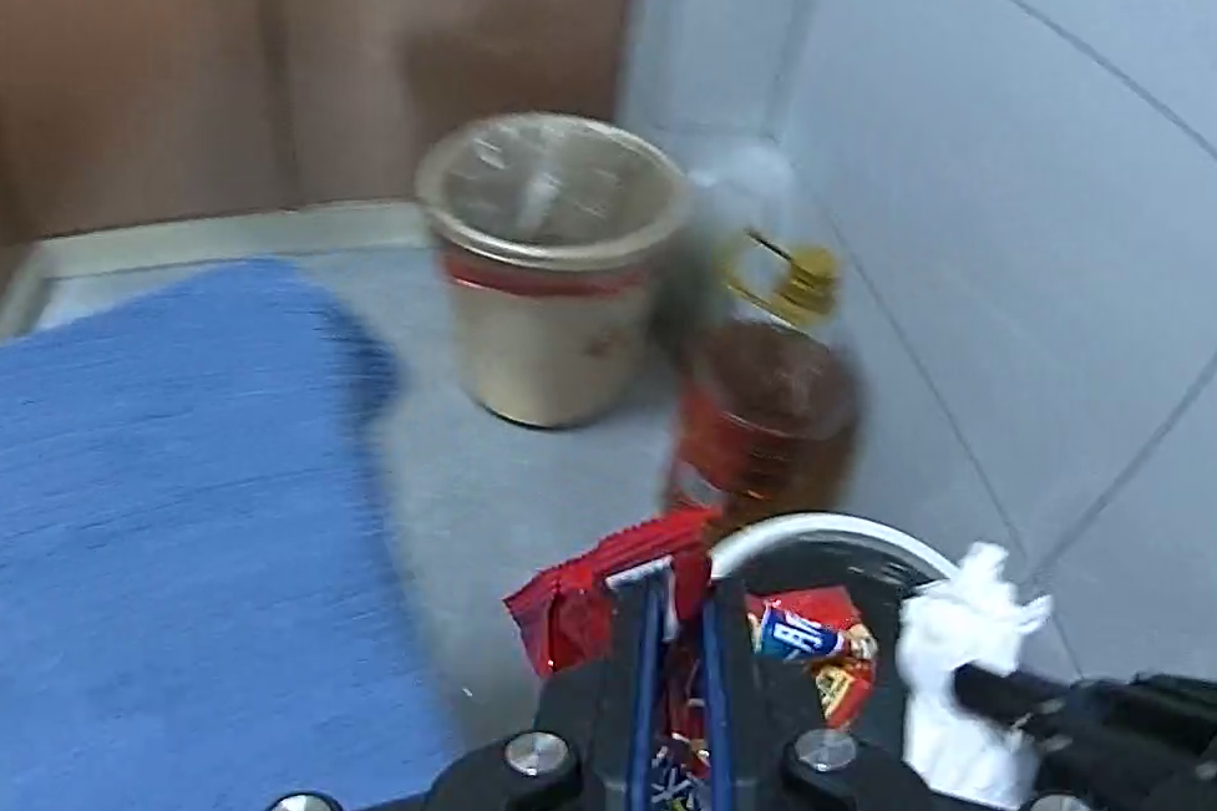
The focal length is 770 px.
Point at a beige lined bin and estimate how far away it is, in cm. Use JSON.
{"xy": [556, 262], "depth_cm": 67.6}
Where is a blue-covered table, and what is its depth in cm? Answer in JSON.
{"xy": [70, 511], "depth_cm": 22.2}
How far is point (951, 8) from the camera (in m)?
0.518
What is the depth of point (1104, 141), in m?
0.396
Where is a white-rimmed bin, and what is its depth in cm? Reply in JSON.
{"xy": [842, 530], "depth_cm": 53.6}
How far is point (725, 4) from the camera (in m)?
0.728
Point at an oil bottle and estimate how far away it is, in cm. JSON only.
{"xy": [767, 424], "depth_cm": 65.7}
